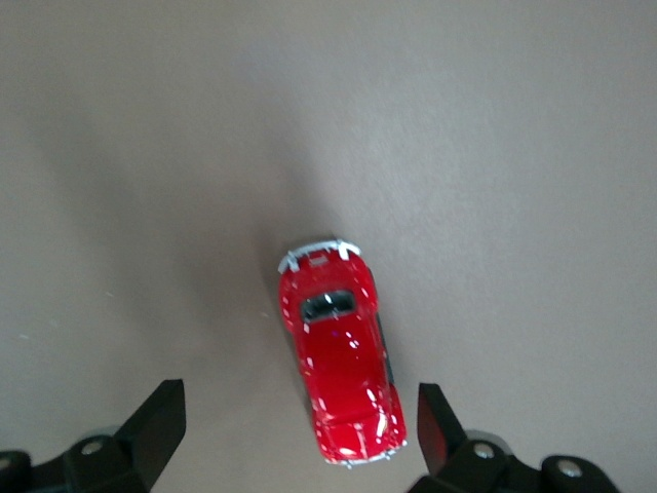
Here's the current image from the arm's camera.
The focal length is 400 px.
> How much more remote from the camera is the toy at column 340, row 353 than pixel column 524, row 475? (in centimeters)
7.6
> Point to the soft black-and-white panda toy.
No soft black-and-white panda toy in view.
> How far away does pixel column 489, row 114 sit from the point where this was shot? (in centimeters)
19.6
> So is pixel column 517, row 294 further from the camera than 33 cm, would you say?
No.
